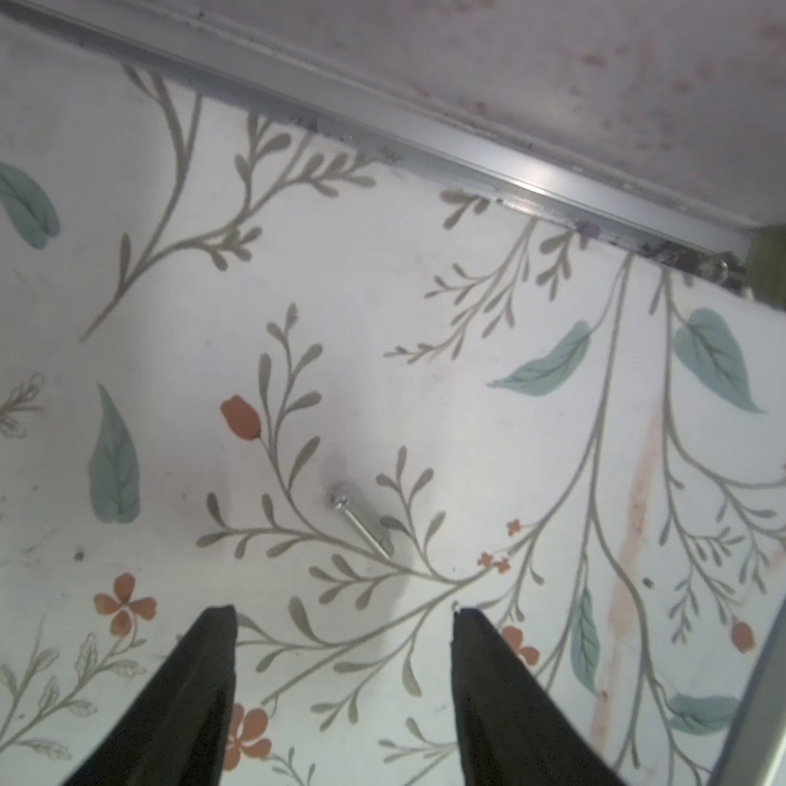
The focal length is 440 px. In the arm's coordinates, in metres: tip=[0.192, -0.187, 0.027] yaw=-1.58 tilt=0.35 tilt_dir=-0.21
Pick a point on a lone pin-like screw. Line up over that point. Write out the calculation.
Lone pin-like screw: pixel (356, 516)
Where the gripper would land: (337, 582)
Offset right in the picture ≈ 0.005 m
Offset up in the picture ≈ 0.017 m
Picture right, in the arm's axes = (cos(yaw), sin(yaw)) = (cos(-1.58), sin(-1.58)) = (-0.009, -1.000)
Picture up, in the arm's axes = (-sin(yaw), cos(yaw)) = (1.000, -0.009)
Move = offset right × picture right + offset up × picture up = 0.005 × (-0.009, -1.000) + 0.017 × (1.000, -0.009) = (0.017, -0.005) m
Goal = tip + move = (0.192, -0.187) + (0.017, -0.005) = (0.209, -0.192) m
Length of the move = √(0.017² + (-0.005)²) = 0.018 m
Lined up before the move (within 0.02 m)? 0.018 < 0.02, so yes
